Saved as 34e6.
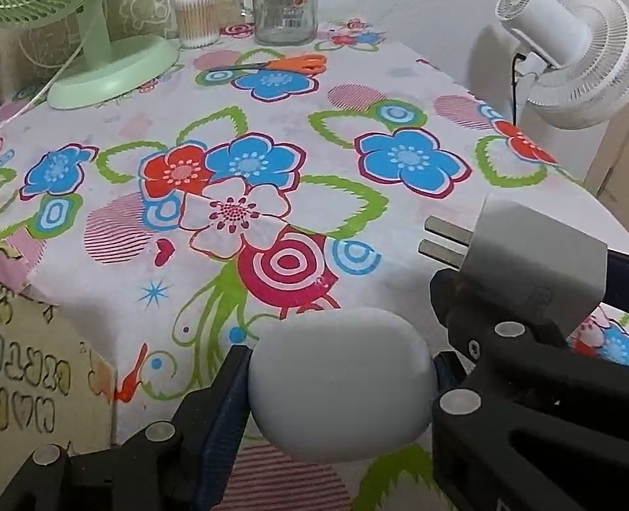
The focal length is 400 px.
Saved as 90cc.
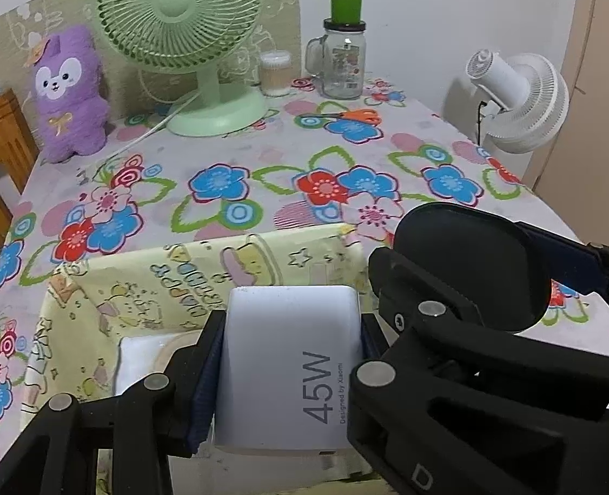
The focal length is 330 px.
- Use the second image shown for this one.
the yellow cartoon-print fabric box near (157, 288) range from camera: 19.6 cm
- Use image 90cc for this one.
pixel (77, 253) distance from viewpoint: 30.6 cm
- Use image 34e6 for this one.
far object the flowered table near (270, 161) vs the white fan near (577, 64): the white fan
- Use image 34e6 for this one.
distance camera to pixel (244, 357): 11.0 cm
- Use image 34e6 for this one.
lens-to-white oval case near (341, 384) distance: 10.3 cm
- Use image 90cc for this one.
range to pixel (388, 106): 53.1 cm
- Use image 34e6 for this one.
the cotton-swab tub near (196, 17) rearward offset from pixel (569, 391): 36.6 cm
